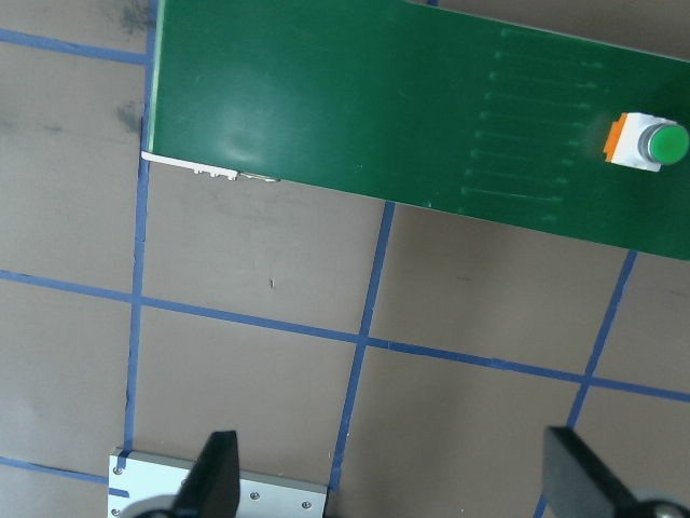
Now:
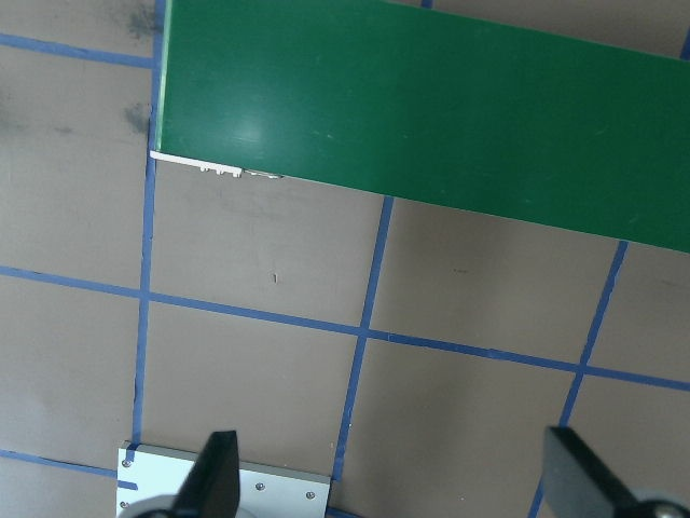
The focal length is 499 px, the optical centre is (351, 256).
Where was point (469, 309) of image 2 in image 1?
[472, 317]
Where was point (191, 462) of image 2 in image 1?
[184, 469]
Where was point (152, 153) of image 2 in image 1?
[144, 154]
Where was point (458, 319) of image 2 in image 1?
[460, 328]
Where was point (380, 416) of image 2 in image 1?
[378, 425]
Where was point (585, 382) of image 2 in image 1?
[591, 394]
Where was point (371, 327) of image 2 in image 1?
[370, 335]
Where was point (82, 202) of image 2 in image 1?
[72, 203]
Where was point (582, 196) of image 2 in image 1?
[592, 205]
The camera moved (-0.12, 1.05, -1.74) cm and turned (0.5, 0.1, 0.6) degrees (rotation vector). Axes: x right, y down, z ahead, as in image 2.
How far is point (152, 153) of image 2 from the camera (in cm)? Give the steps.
In image 1: (144, 154)
Lens distortion: small
Corrected for the turn = (144, 154) rotated by (-0.5, -0.1, -0.6) degrees = (142, 161)
Shift in x = 142 - 152 = -10 px
Pixels from centre = 142 - 351 = -209 px
Depth = (focal length * move right - pixels from centre * move ahead) / shift = (499 * (-0.12) - (-209) * (-1.74)) / (-10) = (-59.88 - 363.66) / (-10) = -423.54 / (-10) = 42.4 cm
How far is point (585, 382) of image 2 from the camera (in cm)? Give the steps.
In image 1: (591, 394)
Lens distortion: small
Corrected for the turn = (591, 394) rotated by (-0.5, -0.1, -0.6) degrees = (592, 396)
Shift in y = 396 - 382 = 14 px
Pixels from centre = 396 - 256 = 140 px
Depth = (focal length * move down - pixels from centre * move ahead) / shift = (499 * 1.05 - 140 * (-1.74)) / 14 = (523.95 - (-243.6)) / 14 = 767.55 / 14 = 54.8 cm
